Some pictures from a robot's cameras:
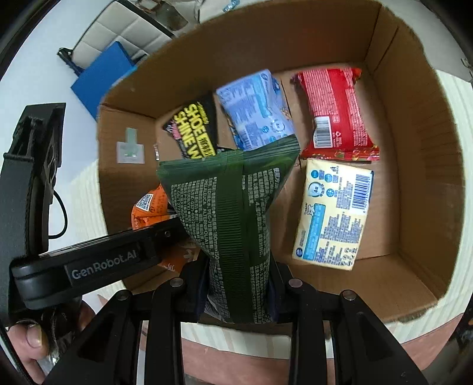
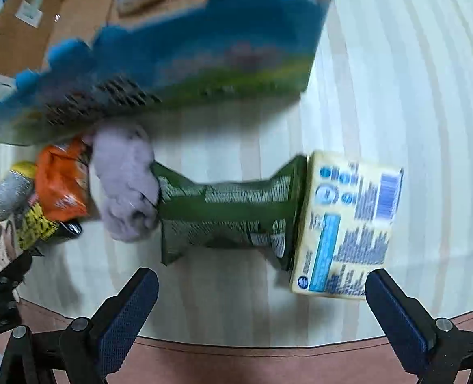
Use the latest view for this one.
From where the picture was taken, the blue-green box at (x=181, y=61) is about 5.0 inches away.
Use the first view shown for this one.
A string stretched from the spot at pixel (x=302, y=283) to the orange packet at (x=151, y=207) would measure 4.4 inches.
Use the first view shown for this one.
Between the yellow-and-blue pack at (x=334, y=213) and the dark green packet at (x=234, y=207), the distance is 3.9 inches.
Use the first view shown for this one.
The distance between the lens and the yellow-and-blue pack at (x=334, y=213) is 5.3 inches.
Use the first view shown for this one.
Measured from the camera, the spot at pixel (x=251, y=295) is 3.2 inches away.
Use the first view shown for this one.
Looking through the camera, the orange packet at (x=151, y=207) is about 5.0 inches away.
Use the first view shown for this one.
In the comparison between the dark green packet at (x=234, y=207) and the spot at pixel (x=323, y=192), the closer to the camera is the dark green packet at (x=234, y=207).
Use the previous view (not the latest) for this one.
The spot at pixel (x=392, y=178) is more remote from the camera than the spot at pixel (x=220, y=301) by 2.2 inches.
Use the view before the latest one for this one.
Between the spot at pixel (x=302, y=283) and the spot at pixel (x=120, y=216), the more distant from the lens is the spot at pixel (x=120, y=216).
